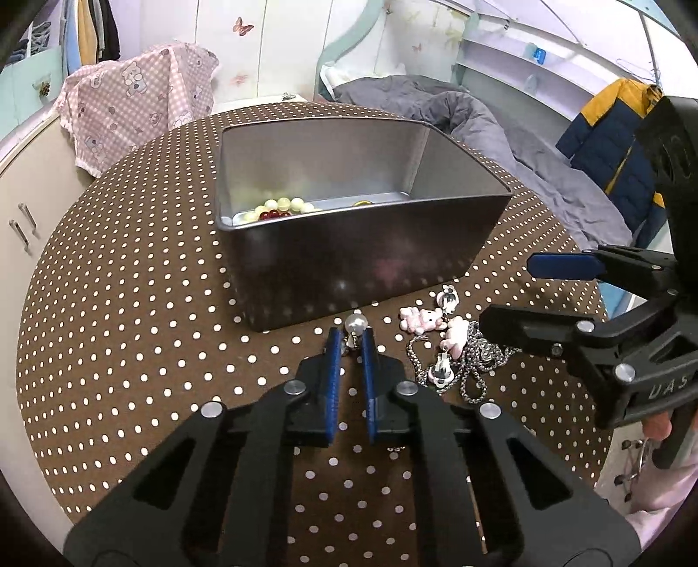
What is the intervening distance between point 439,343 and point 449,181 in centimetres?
10.7

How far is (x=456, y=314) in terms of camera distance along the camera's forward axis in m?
0.151

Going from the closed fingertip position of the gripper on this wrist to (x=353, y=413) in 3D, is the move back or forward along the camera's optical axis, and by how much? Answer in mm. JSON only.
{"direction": "back", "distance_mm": 22}

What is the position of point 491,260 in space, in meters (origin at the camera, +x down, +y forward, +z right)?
(-0.008, 0.187, 0.108)

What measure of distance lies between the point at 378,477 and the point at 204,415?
7.7 cm

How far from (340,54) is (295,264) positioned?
180.4cm

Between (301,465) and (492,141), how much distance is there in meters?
0.976

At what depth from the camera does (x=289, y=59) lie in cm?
122.4

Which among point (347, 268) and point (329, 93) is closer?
point (347, 268)

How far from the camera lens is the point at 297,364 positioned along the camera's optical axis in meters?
0.119

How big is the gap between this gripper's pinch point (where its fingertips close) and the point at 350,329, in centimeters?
0.6

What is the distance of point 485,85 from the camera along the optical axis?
1.480m

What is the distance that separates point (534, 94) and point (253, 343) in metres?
1.987

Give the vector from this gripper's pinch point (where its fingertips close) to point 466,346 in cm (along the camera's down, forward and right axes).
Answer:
(0.6, 0.0, 6.3)

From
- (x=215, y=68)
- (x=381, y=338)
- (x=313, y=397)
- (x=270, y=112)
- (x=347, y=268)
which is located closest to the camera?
(x=313, y=397)

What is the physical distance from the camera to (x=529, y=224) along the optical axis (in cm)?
23.7

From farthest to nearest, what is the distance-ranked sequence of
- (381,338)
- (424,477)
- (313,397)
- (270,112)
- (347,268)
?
(270,112), (381,338), (347,268), (313,397), (424,477)

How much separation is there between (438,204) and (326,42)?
1779 millimetres

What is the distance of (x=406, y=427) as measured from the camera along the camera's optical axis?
6.6 centimetres

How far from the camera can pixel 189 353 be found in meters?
0.112

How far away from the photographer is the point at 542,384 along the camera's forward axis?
124 mm

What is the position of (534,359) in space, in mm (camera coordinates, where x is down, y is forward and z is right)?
(57, 135, 118)

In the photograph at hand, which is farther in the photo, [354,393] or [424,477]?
[354,393]

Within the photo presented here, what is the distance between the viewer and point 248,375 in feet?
0.366

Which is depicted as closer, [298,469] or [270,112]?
[298,469]

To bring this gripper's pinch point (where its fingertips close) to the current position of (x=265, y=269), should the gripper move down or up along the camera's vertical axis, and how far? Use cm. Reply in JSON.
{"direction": "up", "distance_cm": 3.5}

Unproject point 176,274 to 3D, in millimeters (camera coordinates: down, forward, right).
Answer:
(2, 139, -105)
